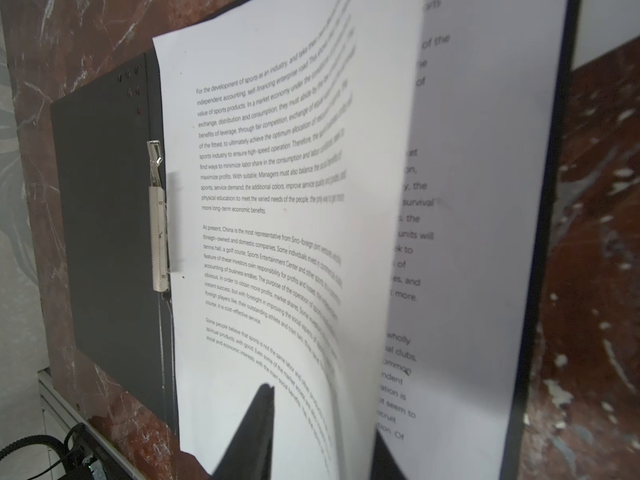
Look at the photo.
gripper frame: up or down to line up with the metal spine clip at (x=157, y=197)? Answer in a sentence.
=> In the gripper frame, the vertical direction toward the metal spine clip at (x=157, y=197) is up.
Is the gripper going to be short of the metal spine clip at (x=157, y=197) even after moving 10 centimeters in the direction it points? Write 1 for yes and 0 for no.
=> 1
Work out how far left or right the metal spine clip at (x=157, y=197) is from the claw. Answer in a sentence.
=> For the fingers to line up with the metal spine clip at (x=157, y=197), the hand should shift 10.7 centimeters left.
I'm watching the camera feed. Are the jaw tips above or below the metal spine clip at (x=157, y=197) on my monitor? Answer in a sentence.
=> The jaw tips appear below the metal spine clip at (x=157, y=197) in the photo.
